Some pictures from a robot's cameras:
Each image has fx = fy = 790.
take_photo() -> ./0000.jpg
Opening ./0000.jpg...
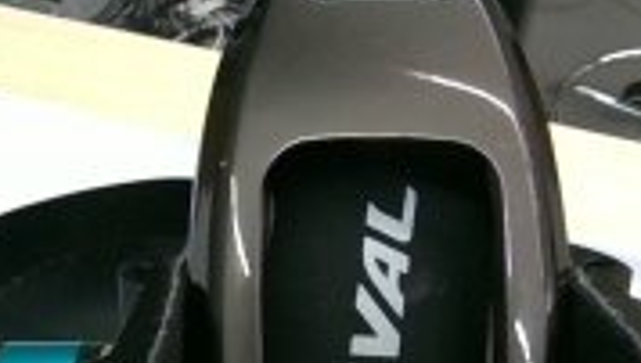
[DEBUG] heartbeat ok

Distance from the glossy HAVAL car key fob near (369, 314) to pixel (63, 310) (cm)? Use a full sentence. Measured point to point, pixel (63, 310) and the glossy HAVAL car key fob near (369, 314) are 19.5 cm apart.
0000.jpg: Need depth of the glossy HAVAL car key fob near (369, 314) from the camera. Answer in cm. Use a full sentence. From the lens, the glossy HAVAL car key fob near (369, 314) is about 8.3 cm away.
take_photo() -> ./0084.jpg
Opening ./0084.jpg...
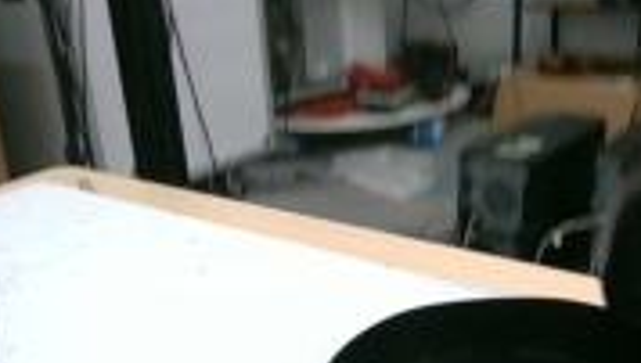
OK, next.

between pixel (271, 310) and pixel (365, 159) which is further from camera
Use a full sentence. Given pixel (271, 310) and pixel (365, 159), the farther one from the lens is pixel (365, 159).
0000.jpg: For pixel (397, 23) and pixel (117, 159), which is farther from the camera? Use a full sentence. Of pixel (397, 23) and pixel (117, 159), the one with the larger depth is pixel (117, 159).
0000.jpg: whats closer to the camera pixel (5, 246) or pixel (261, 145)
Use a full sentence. For pixel (5, 246) versus pixel (261, 145), closer to the camera is pixel (261, 145).
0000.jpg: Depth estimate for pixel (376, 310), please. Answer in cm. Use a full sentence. Along the camera's viewing axis, pixel (376, 310) is 8.3 cm out.
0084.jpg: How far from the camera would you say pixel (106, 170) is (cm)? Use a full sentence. The depth at pixel (106, 170) is 218.0 cm.
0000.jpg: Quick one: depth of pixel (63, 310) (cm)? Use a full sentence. From the lens, pixel (63, 310) is about 25.3 cm away.
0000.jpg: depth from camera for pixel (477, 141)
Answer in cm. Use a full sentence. The photo places pixel (477, 141) at a depth of 8.7 cm.
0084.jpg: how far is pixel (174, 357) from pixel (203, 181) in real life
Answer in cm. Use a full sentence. A string stretched from pixel (203, 181) to pixel (174, 357) would measure 227.5 cm.
